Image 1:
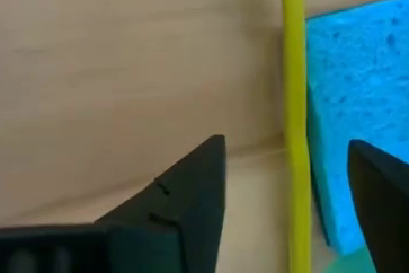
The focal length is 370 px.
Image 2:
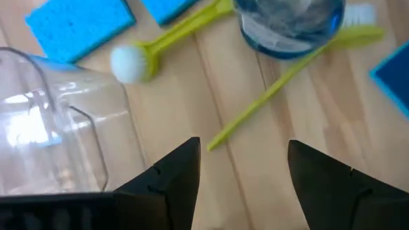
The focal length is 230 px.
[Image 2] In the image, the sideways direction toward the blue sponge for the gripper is left.
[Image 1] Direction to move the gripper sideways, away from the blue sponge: left.
